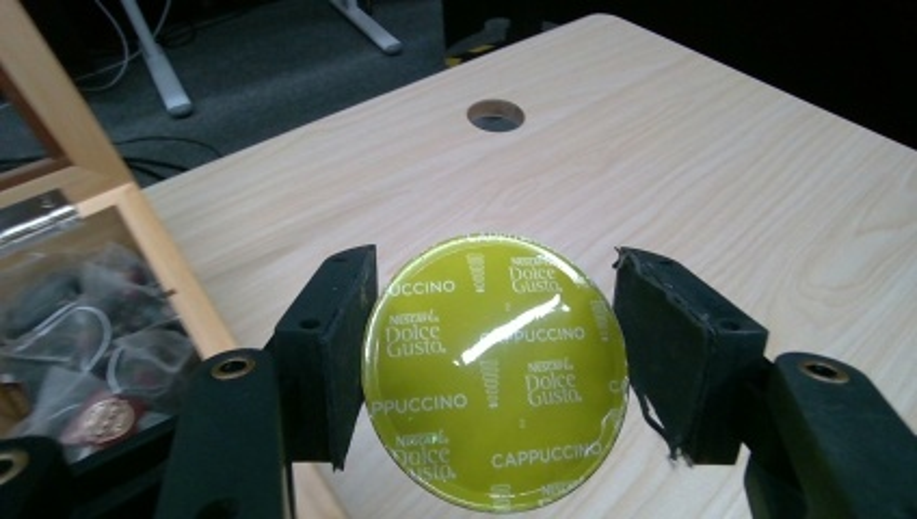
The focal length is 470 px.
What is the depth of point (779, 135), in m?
0.405
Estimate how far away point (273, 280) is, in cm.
29.0
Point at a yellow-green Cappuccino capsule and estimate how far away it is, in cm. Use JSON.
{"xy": [494, 362], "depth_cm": 7.7}
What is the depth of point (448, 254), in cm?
8.4
